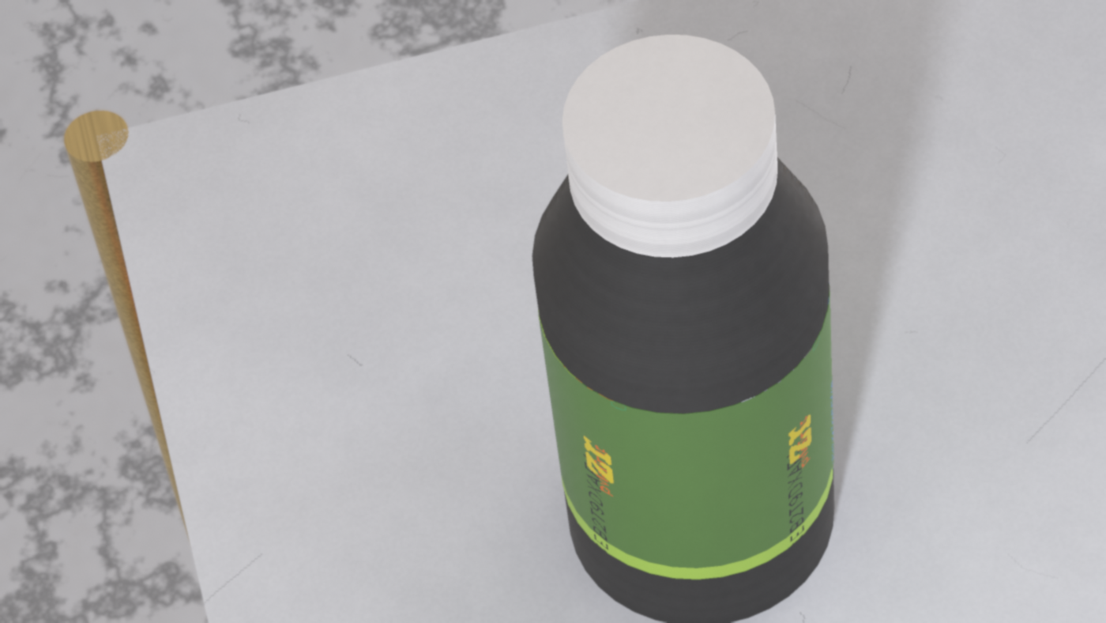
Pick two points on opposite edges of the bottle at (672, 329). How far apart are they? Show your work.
Real size ≈ 4.3 cm
Endpoints: (541, 335), (831, 323)
Size in pixels = sqrt((831 - 541)^2 + (335 - 323)^2) = 290 px
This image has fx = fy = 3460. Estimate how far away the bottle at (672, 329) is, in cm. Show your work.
Depth = focal length * real size / size in pixels = 3460 * 4.3 / 290 = 51.3 cm
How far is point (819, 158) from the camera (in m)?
0.613
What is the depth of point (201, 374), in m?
0.596
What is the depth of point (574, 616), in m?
0.563
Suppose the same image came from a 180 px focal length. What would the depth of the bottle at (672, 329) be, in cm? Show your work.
Depth = focal length * real size / size in pixels = 180 * 4.3 / 290 = 2.7 cm
